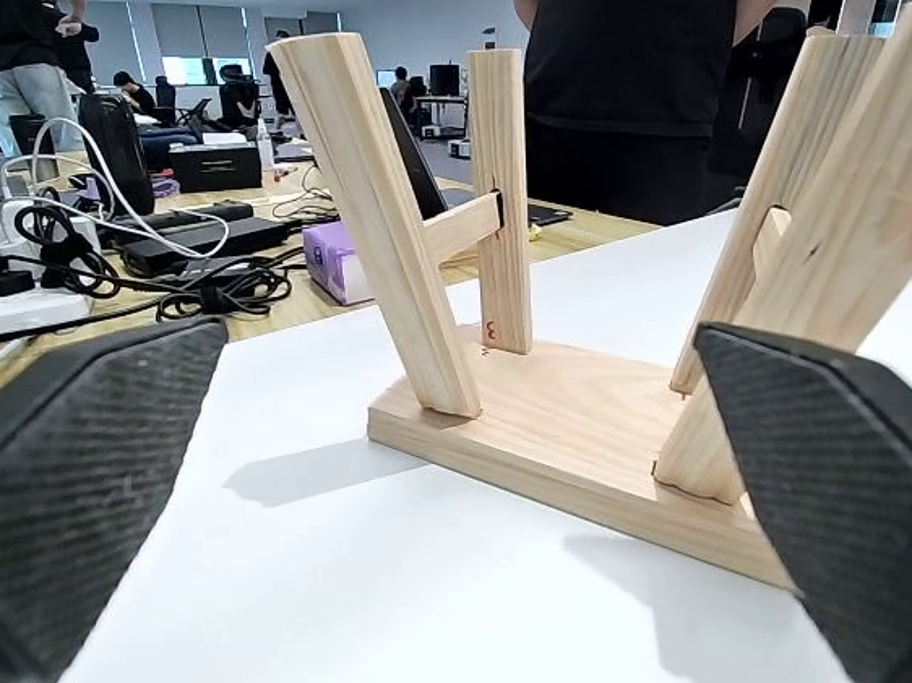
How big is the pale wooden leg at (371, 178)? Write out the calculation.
Physical size ≈ 20.1 cm
Edge pixels: (312, 38), (473, 416)
Size in pixels = √((473 − 312)² + (416 − 38)²) = 411 px
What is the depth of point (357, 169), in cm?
21.3
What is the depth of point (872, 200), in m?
0.141
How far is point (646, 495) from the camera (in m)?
0.232
